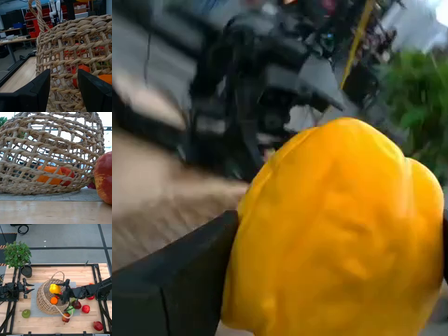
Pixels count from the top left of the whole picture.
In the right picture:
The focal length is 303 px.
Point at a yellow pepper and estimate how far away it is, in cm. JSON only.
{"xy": [336, 228], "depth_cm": 8.4}
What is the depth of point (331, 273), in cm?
8.3
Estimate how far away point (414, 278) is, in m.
0.091
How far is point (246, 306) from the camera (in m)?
0.084
